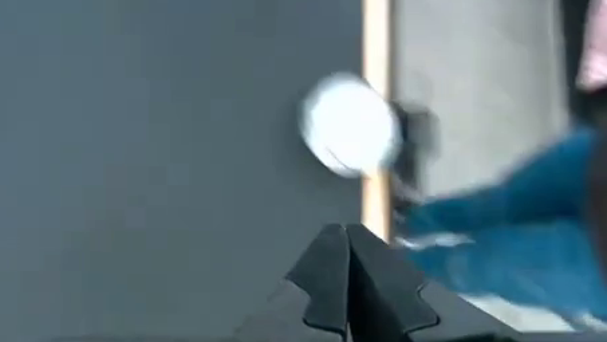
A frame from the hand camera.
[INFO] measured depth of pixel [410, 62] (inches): 61.4
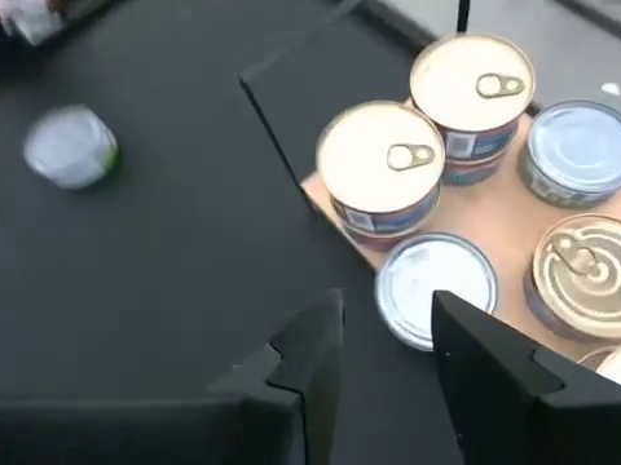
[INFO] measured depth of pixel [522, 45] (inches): 57.2
